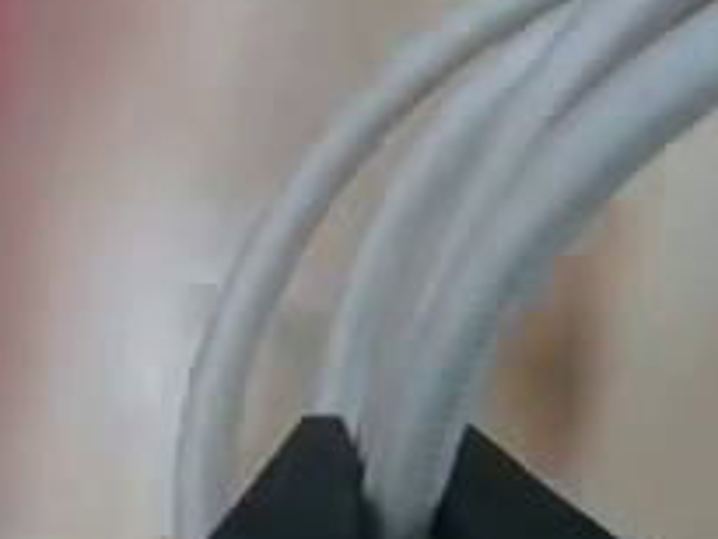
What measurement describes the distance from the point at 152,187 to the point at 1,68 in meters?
0.04

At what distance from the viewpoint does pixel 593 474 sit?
0.23 meters

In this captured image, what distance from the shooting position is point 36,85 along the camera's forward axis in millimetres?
246

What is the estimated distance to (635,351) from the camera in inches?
9.04

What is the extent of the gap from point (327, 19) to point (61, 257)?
0.08 meters

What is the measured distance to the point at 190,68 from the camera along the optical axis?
0.798 ft

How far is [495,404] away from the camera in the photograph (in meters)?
0.23

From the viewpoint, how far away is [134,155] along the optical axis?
243mm

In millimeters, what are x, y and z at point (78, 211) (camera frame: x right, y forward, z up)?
(-61, 243, 12)

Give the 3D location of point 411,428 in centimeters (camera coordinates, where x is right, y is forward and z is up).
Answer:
(0.4, 9.0, -1.3)

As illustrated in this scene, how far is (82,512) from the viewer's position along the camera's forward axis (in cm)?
23.7

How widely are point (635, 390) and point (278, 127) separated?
0.09 metres

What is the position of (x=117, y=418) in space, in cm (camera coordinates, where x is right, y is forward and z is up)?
(-5.2, 23.8, -3.2)

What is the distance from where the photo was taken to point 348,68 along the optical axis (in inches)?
9.45

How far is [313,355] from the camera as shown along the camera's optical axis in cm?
23.4

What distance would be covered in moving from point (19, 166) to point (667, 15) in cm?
18.5
